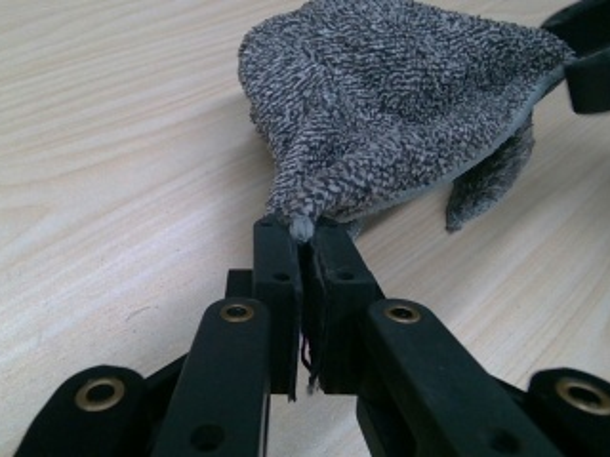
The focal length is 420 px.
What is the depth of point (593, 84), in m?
0.153
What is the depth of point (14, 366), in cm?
13.2
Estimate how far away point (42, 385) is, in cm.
13.1
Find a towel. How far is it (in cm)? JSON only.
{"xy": [395, 86], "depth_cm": 15.0}
